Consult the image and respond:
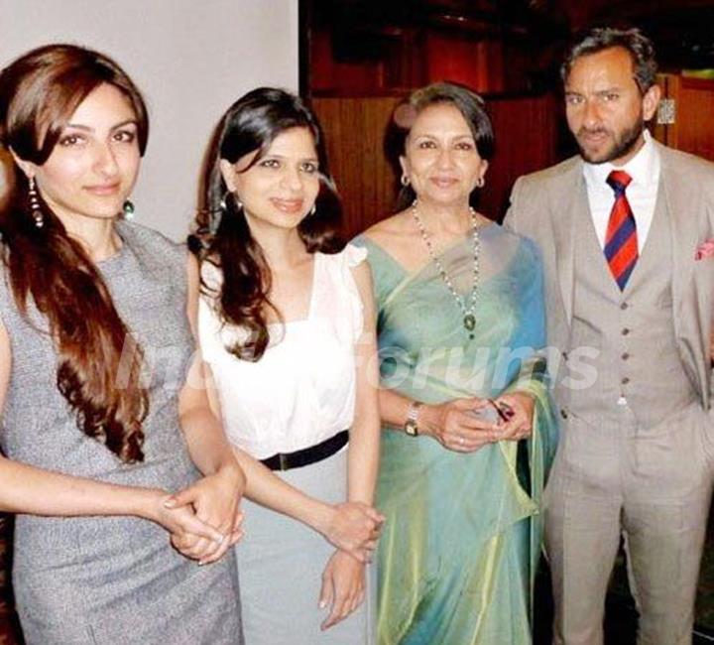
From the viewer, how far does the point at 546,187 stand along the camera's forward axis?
202 cm

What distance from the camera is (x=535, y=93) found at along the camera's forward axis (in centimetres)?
409

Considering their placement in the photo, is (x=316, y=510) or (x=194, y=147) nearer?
(x=316, y=510)

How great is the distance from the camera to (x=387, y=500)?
76.4 inches

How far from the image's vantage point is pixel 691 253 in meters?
1.83

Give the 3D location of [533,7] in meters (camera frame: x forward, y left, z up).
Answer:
(5.15, -1.07, 1.91)

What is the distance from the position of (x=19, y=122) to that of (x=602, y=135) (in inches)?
48.8

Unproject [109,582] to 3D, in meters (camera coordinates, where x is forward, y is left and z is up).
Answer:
(1.25, 0.36, -0.38)

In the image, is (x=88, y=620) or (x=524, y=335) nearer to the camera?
(x=88, y=620)

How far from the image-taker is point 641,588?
2.04 metres

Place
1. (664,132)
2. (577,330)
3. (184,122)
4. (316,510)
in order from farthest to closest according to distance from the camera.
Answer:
1. (664,132)
2. (184,122)
3. (577,330)
4. (316,510)

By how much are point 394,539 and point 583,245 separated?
79 centimetres

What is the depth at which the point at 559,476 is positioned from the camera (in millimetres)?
2006

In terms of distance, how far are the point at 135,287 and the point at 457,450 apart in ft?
2.84

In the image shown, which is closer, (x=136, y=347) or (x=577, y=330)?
(x=136, y=347)

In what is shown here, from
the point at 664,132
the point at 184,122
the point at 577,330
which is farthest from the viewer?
the point at 664,132

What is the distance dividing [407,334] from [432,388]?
0.43 feet

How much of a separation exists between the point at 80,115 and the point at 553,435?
127 cm

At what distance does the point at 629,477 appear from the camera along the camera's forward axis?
1.92 metres

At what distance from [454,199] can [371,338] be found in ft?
1.27

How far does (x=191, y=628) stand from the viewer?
135 cm

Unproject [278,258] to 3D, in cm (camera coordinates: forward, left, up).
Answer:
(167, 16, 13)

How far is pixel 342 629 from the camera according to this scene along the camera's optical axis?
168 cm
